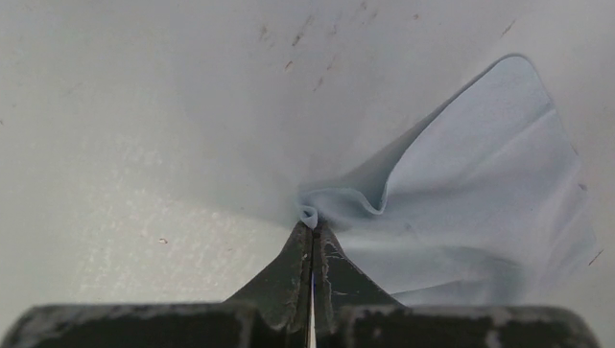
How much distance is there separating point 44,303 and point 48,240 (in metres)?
0.029

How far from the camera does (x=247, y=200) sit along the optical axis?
14.1cm

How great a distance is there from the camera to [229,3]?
109 mm

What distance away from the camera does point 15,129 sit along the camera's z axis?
0.114 metres

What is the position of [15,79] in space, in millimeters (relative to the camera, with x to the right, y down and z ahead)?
(-75, -24, 107)

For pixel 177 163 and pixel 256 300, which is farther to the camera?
pixel 177 163

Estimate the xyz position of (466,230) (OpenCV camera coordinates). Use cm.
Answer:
(6.5, 2.3, 16.6)

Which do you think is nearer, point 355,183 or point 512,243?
point 355,183

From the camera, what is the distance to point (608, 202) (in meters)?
0.183

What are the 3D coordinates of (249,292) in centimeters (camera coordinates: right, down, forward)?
(-1.2, 2.4, 8.4)

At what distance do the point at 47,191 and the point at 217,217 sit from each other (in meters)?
0.051

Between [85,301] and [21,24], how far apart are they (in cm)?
9.5

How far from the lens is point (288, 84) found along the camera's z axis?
0.404 ft

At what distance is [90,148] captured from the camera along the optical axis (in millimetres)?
121

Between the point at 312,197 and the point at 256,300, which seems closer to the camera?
the point at 256,300

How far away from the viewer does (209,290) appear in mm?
159

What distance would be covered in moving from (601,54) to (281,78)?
11.2cm

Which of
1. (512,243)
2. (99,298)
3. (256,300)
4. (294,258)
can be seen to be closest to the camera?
(256,300)

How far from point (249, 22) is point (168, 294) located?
0.339 feet

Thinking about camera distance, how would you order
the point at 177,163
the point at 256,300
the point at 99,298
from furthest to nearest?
the point at 99,298 → the point at 177,163 → the point at 256,300

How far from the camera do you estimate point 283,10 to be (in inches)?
4.42

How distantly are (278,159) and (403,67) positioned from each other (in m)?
0.049

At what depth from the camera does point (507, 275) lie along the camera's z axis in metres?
0.190
